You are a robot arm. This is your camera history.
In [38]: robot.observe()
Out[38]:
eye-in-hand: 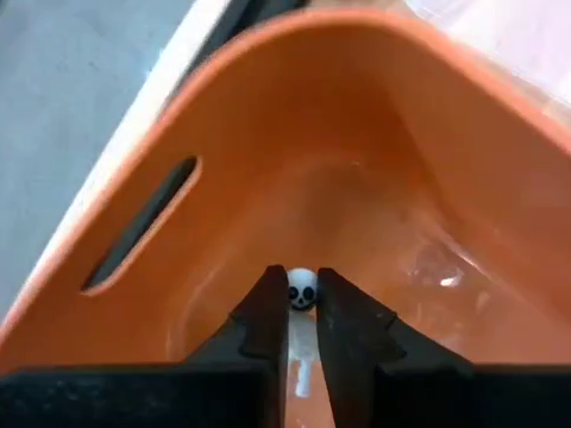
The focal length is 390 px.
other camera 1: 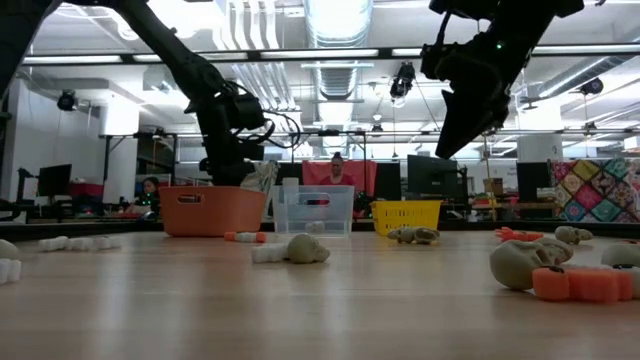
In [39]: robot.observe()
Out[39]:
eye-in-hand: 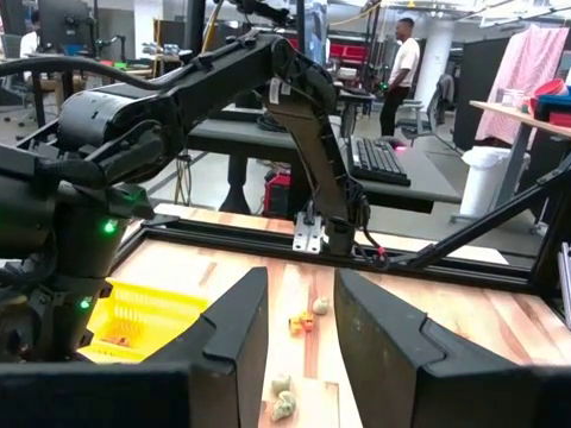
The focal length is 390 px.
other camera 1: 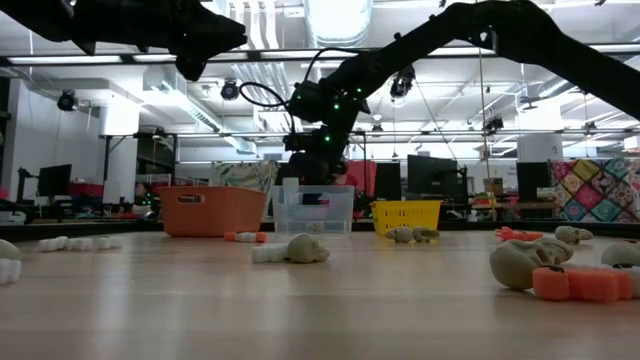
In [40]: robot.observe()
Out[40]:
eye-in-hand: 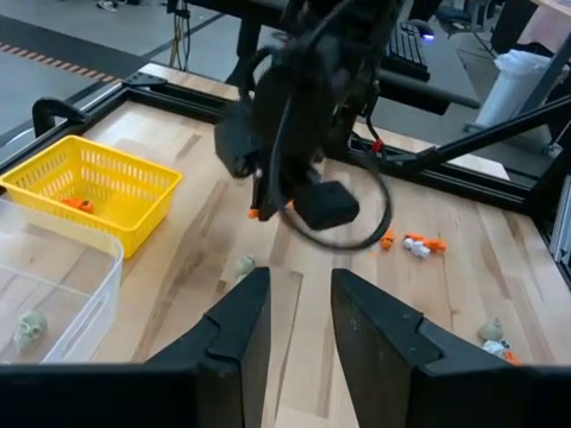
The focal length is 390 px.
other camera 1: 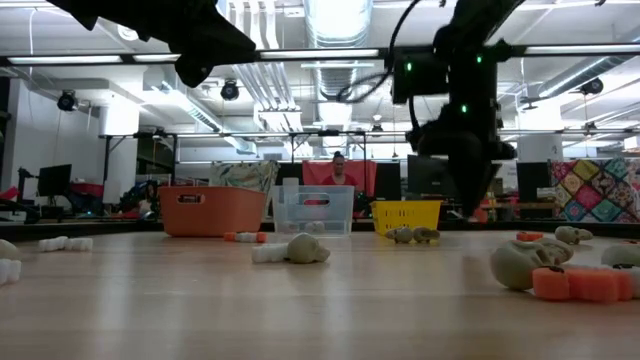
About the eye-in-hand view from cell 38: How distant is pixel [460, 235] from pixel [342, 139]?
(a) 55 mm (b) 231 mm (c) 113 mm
a

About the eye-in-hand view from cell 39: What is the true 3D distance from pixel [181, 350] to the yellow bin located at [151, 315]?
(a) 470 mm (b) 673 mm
a

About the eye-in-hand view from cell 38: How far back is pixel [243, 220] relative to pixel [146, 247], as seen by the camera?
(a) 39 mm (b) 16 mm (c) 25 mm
a

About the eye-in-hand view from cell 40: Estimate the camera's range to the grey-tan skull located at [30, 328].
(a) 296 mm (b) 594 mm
a

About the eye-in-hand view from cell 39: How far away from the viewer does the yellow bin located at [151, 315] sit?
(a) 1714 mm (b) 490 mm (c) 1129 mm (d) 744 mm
b

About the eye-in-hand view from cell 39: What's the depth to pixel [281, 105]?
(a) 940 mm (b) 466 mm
b

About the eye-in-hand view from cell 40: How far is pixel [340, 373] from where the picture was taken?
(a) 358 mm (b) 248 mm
a

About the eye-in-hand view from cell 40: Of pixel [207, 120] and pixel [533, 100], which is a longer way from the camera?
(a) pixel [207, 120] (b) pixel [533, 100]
b

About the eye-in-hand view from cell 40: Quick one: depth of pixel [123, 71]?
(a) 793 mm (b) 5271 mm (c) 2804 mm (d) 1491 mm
c

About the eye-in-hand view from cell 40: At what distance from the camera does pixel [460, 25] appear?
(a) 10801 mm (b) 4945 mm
b

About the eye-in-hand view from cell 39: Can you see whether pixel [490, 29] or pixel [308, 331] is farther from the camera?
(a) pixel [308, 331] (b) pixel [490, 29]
b

